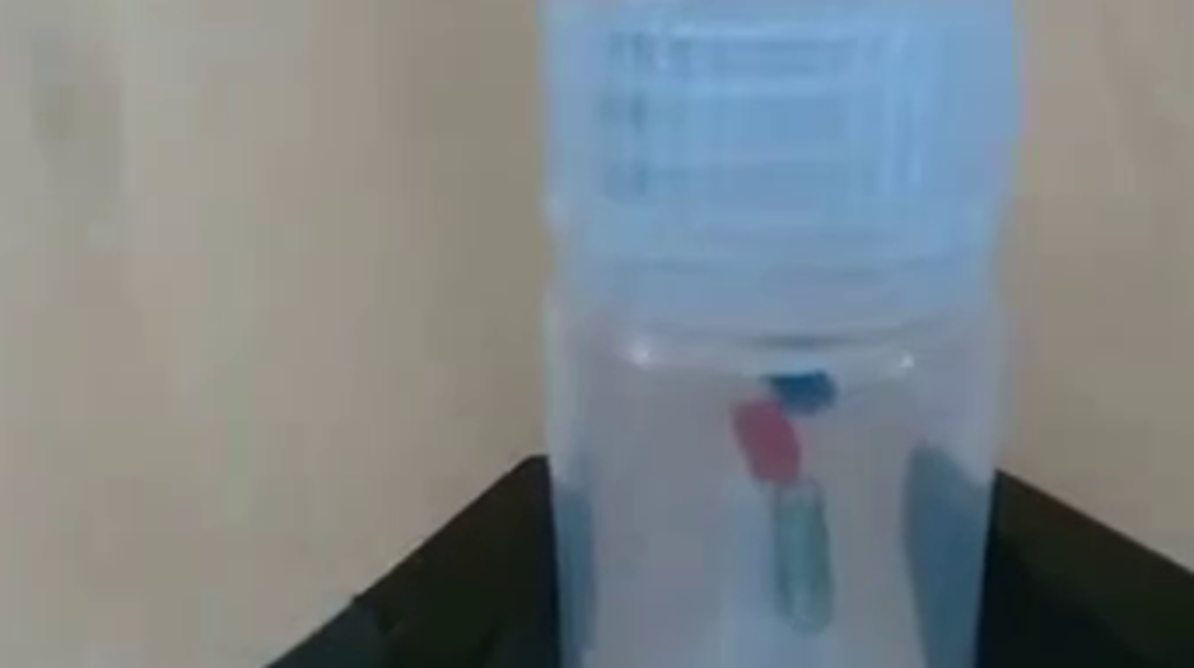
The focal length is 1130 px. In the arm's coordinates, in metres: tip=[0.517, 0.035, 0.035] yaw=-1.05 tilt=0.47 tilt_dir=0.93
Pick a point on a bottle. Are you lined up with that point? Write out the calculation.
Bottle: pixel (782, 113)
Going straight down, the gripper lands at: (756, 503)
Gap right in the image ≈ 0.006 m
Gap up in the image ≈ 0.028 m
Image right, in the arm's axes = (cos(yaw), sin(yaw)) = (cos(-1.05), sin(-1.05)) = (0.498, -0.867)
Image up, in the arm's axes = (-sin(yaw), cos(yaw)) = (0.867, 0.498)
Move = gap right × image right + gap up × image up = 0.006 × (0.498, -0.867) + 0.028 × (0.867, 0.498) = (0.027, 0.009) m
Goal = tip + move = (0.517, 0.035) + (0.027, 0.009) = (0.544, 0.044) m
Distance to move = √(0.027² + 0.009²) = 0.028 m
Lined up (within 0.02 m)? 0.028 ≥ 0.02, so no
